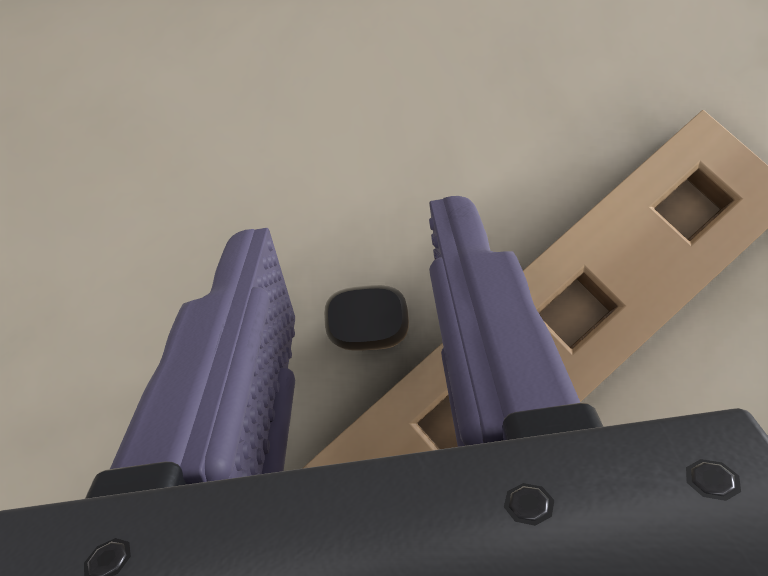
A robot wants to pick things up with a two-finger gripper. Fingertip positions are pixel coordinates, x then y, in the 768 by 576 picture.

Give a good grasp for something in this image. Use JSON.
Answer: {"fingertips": [[373, 266], [375, 389]]}

